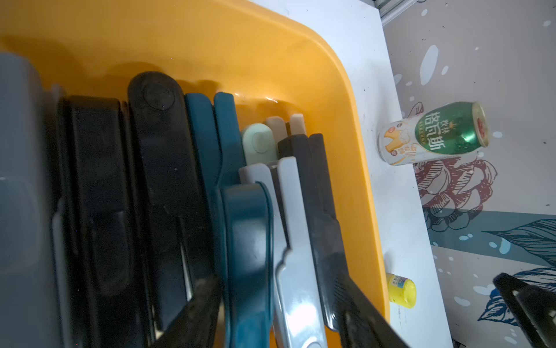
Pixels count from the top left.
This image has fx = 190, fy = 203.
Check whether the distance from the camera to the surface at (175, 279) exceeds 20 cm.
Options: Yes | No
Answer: No
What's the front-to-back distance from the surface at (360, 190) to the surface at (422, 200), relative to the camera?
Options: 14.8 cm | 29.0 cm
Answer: 29.0 cm
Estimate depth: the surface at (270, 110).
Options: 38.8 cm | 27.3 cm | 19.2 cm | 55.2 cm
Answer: 19.2 cm
